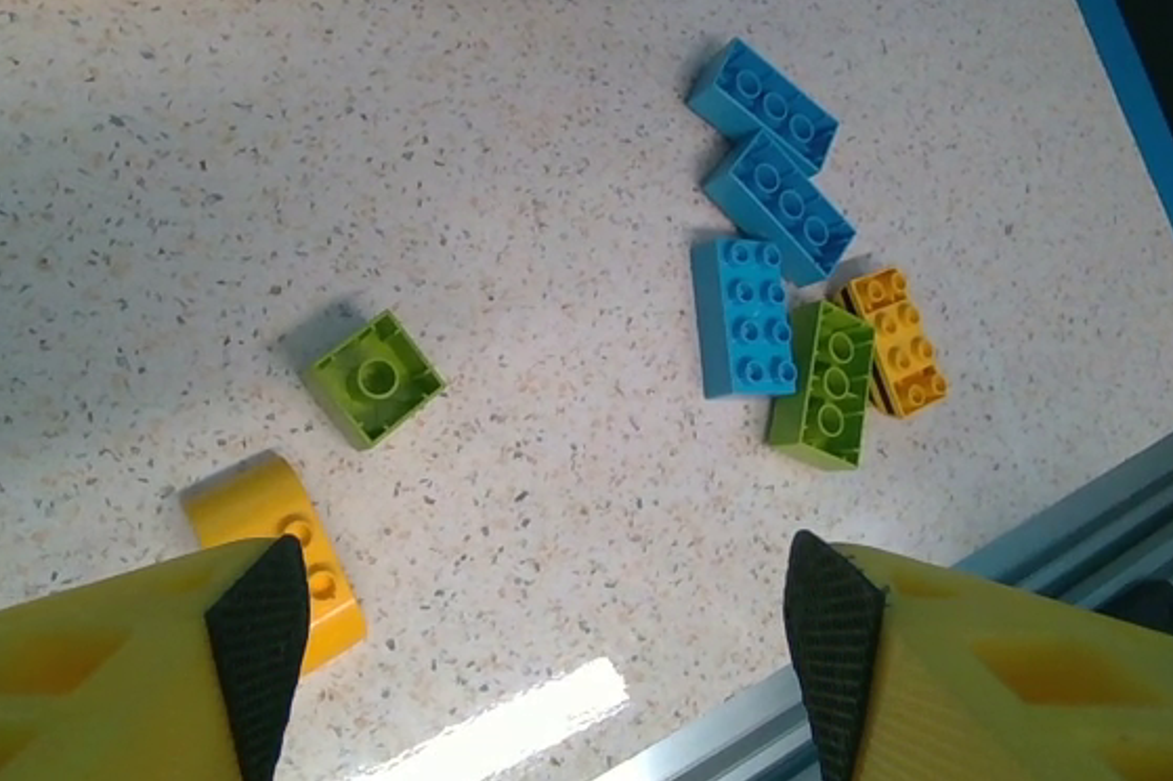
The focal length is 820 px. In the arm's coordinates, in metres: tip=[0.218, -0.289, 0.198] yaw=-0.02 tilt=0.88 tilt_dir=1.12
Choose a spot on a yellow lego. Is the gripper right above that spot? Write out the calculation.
Yellow lego: pixel (288, 557)
Going straight down, the gripper lands at: (280, 554)
Error right in the image ≈ -0.029 m
Error up in the image ≈ 0.003 m
Image right, in the arm's axes = (cos(yaw), sin(yaw)) = (cos(-0.02), sin(-0.02)) = (1.000, -0.020)
Image up, in the arm's axes = (-sin(yaw), cos(yaw)) = (0.020, 1.000)
Move = error right × image right + error up × image up = -0.029 × (1.000, -0.020) + 0.003 × (0.020, 1.000) = (-0.029, 0.004) m
Goal = tip + move = (0.218, -0.289) + (-0.029, 0.004) = (0.189, -0.285) m
Length of the move = √((-0.029)² + 0.004²) = 0.029 m
Lined up (within 0.02 m)? 0.029 ≥ 0.02, so no
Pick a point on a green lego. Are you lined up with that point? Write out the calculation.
Green lego: pixel (374, 376)
Going straight down, the gripper lands at: (280, 554)
Error right in the image ≈ 0.020 m
Error up in the image ≈ 0.054 m
Image right, in the arm's axes = (cos(yaw), sin(yaw)) = (cos(-0.02), sin(-0.02)) = (1.000, -0.020)
Image up, in the arm's axes = (-sin(yaw), cos(yaw)) = (0.020, 1.000)
Move = error right × image right + error up × image up = 0.020 × (1.000, -0.020) + 0.054 × (0.020, 1.000) = (0.021, 0.054) m
Goal = tip + move = (0.218, -0.289) + (0.021, 0.054) = (0.239, -0.235) m
Length of the move = √(0.021² + 0.054²) = 0.058 m
Lined up (within 0.02 m)? 0.058 ≥ 0.02, so no
